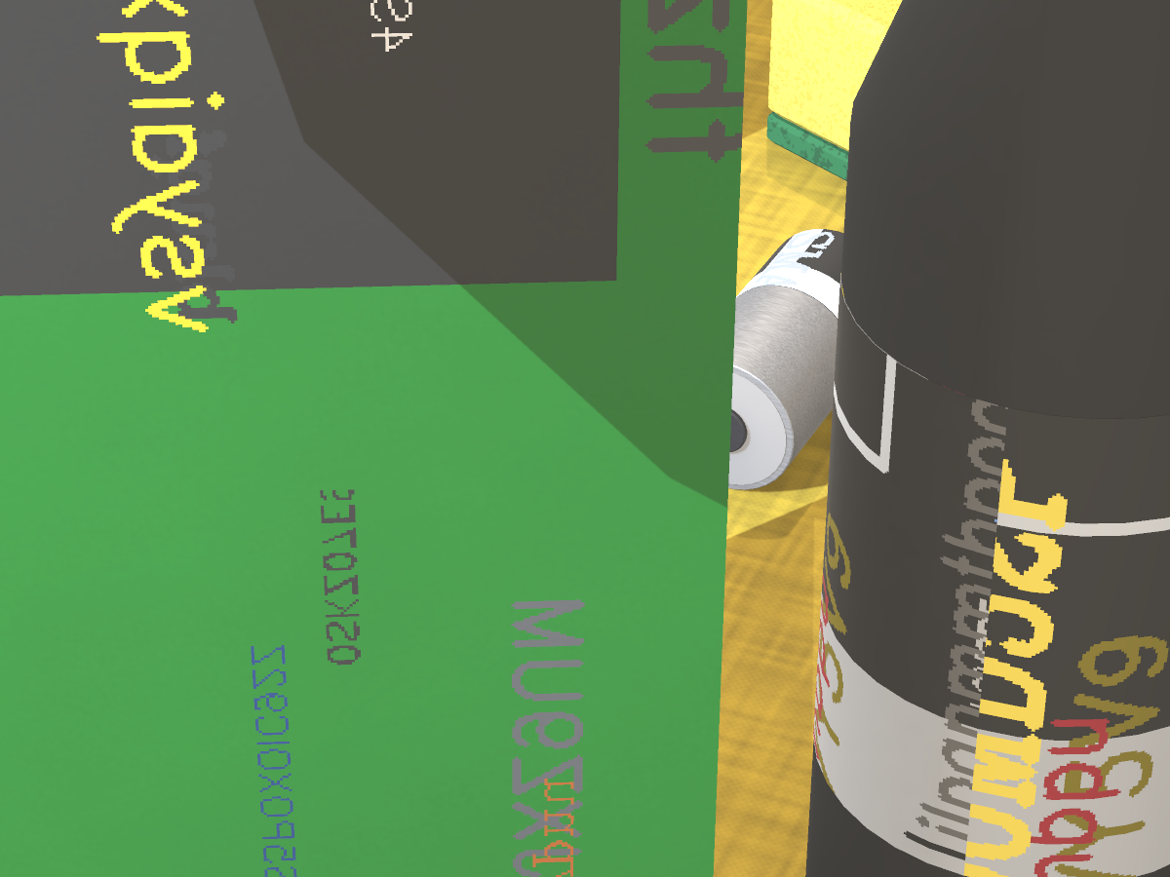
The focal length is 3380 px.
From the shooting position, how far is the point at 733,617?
56.2 centimetres

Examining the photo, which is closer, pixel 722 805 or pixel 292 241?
pixel 292 241

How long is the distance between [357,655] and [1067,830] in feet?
0.40

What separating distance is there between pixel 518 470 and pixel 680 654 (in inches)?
1.20

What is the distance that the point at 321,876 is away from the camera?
0.38 metres

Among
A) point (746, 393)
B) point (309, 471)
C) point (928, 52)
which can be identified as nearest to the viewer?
point (309, 471)

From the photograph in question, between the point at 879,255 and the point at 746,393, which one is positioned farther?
the point at 746,393

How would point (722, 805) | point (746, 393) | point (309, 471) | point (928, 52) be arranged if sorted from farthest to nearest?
point (746, 393), point (722, 805), point (928, 52), point (309, 471)

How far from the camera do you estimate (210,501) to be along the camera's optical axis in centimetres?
35.1

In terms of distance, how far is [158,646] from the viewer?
1.186ft

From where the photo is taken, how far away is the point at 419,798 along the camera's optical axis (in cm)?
37.6

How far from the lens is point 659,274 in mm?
339

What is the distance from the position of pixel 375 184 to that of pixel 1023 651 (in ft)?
0.43

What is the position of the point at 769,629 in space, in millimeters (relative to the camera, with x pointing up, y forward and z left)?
(-32, 559, -31)

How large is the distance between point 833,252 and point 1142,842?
186 mm

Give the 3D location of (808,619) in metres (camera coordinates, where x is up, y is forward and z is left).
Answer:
(-0.030, 0.561, -0.037)

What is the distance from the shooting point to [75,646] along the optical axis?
36.1cm

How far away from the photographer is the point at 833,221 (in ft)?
2.19

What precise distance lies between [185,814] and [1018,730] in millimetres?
116

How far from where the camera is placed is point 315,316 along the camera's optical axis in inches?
13.36

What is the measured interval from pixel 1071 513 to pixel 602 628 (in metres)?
0.08

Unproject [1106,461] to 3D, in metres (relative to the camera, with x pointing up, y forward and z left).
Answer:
(-0.003, 0.409, -0.063)
